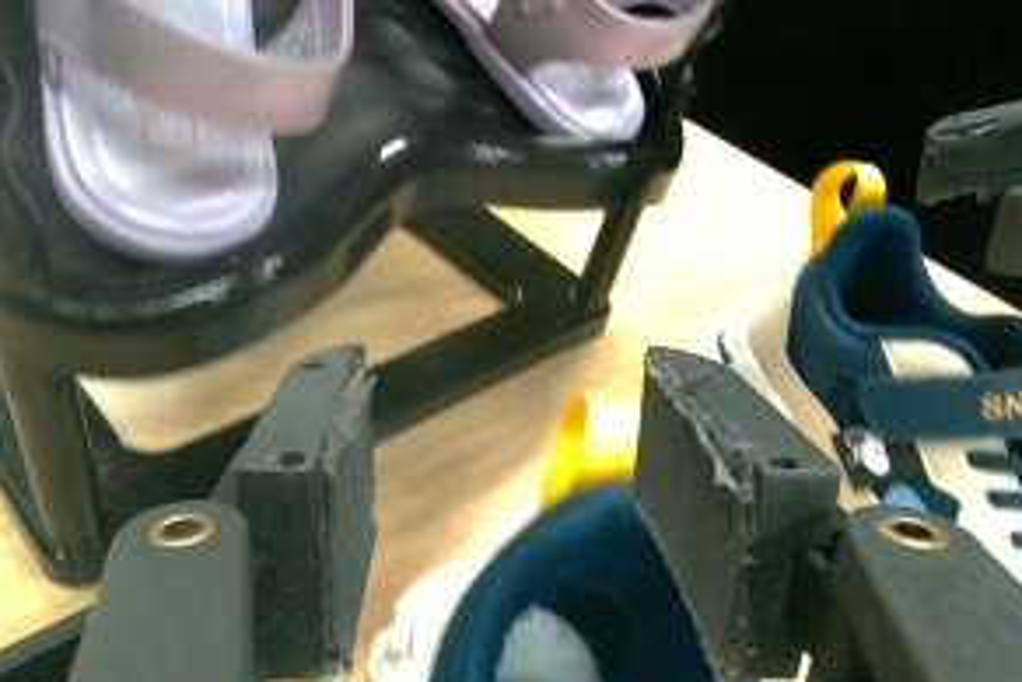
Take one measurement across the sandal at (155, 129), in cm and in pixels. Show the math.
Physical span ≈ 5.7 cm
Endpoints: (47, 129), (313, 129)
Apparent span = 313 - 47 = 266 px
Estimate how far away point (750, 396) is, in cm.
9.6
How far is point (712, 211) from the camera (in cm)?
49.2
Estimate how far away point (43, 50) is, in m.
0.154
